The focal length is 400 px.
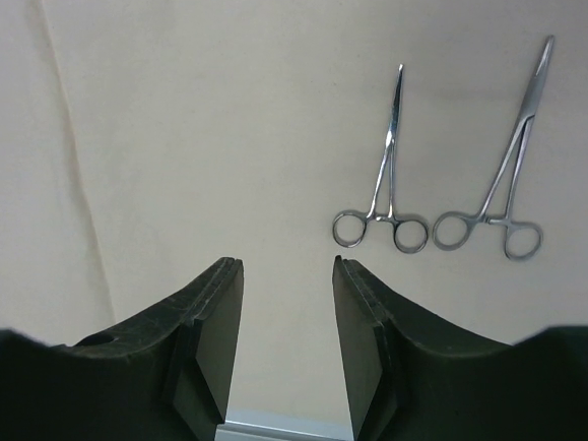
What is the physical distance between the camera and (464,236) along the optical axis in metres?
0.27

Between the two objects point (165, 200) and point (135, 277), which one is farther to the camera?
point (135, 277)

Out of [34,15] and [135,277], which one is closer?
[34,15]

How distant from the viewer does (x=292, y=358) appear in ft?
1.14

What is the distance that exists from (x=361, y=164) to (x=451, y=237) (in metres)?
0.08

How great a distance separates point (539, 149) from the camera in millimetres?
238

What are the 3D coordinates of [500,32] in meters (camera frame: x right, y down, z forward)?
(0.111, -0.102, 0.213)

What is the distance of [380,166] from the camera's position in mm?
259

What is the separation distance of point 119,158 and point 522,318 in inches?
12.42

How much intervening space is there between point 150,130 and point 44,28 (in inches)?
3.55

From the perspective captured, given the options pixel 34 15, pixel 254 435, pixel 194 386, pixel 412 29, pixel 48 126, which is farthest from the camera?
pixel 254 435

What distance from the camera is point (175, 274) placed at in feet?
1.07

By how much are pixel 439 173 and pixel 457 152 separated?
0.054 feet

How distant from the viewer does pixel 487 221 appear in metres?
0.26

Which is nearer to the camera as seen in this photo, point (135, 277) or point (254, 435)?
point (135, 277)

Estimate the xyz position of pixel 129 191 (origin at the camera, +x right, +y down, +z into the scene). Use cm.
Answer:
(-12.3, -2.2, 29.6)

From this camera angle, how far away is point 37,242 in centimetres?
33.2

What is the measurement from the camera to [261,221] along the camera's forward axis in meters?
0.29

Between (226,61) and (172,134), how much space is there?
0.06 m

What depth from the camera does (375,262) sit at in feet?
0.96

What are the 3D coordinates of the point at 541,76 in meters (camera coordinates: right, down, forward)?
(0.138, -0.080, 0.220)

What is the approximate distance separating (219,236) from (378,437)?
23.3 centimetres

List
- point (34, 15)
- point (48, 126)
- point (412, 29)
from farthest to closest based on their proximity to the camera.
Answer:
point (48, 126) > point (34, 15) > point (412, 29)
